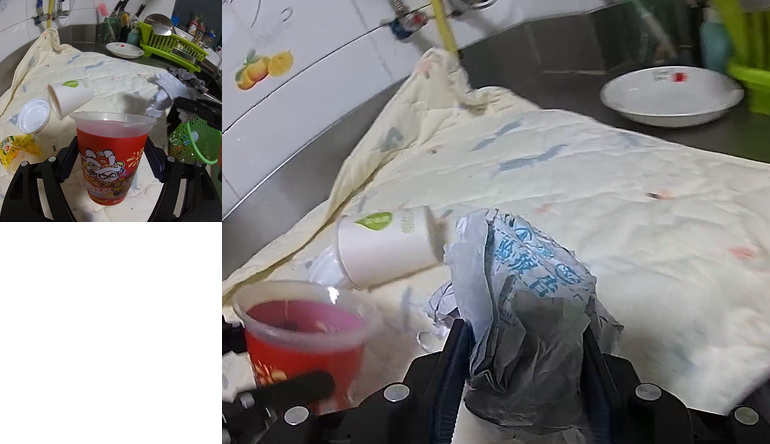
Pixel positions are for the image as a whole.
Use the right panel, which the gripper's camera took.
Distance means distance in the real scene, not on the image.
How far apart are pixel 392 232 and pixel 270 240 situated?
35.1cm

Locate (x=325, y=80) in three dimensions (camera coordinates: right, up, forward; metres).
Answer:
(-0.279, 0.234, 0.472)

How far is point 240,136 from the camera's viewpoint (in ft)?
1.358

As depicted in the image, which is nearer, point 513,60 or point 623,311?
point 623,311

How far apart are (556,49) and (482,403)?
668mm

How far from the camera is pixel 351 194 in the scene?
0.501 meters

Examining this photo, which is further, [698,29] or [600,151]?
[698,29]

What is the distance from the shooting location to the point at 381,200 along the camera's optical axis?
0.459 m

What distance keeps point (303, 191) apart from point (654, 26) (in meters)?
0.664

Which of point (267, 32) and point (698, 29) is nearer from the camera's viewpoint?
point (267, 32)

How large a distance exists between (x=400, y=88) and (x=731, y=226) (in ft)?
1.641

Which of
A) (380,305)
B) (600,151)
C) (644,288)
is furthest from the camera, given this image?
(600,151)

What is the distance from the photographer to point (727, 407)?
203 millimetres

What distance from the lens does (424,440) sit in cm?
6.2

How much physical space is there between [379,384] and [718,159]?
1.148 ft

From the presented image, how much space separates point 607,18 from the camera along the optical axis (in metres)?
0.512

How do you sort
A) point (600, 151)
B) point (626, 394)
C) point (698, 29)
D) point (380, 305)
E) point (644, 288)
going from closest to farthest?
point (626, 394) < point (644, 288) < point (380, 305) < point (600, 151) < point (698, 29)

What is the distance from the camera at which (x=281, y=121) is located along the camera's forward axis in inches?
17.72

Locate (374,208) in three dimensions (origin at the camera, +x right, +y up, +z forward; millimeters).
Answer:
(-169, 20, 450)

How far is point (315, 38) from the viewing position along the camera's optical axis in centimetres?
43.5

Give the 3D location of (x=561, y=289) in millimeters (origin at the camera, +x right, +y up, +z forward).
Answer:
(20, -21, 104)

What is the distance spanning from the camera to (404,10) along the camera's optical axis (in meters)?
0.474

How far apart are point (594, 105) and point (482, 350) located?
45.0cm
